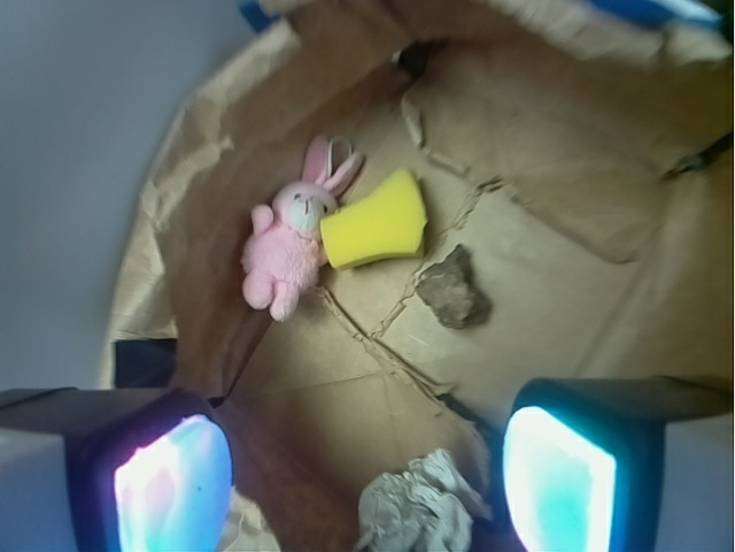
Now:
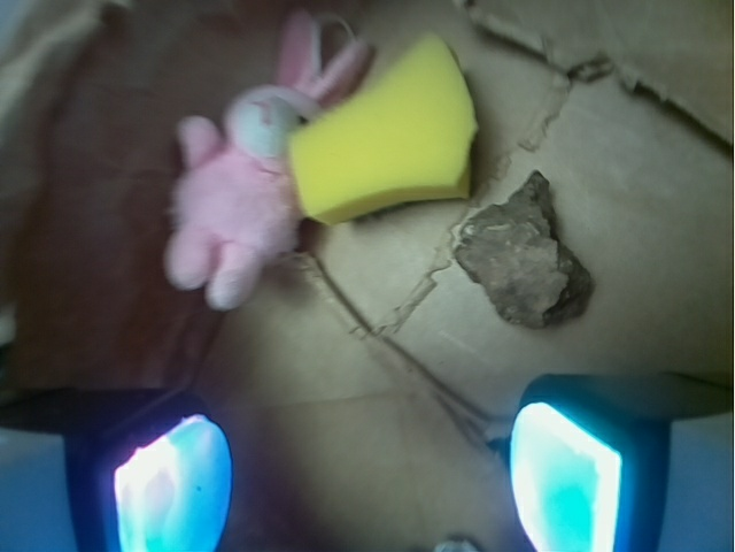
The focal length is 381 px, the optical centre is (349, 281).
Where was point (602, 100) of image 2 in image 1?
[497, 202]
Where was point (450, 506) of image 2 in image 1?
[416, 440]
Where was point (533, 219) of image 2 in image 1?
[455, 272]
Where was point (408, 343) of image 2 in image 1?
[389, 342]
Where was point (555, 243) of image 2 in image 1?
[466, 284]
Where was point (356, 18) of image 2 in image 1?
[353, 137]
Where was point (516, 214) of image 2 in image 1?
[446, 269]
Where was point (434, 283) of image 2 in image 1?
[404, 306]
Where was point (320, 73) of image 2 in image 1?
[331, 172]
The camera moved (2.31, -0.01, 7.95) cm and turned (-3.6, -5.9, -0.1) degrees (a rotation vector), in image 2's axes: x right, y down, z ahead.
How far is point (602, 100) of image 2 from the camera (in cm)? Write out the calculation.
In image 1: (497, 202)
Lens distortion: too large to triangulate
Estimated depth ≈ 10.5 cm
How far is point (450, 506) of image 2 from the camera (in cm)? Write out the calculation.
In image 1: (416, 440)
Lens distortion: too large to triangulate
Estimated depth ≈ 11.4 cm
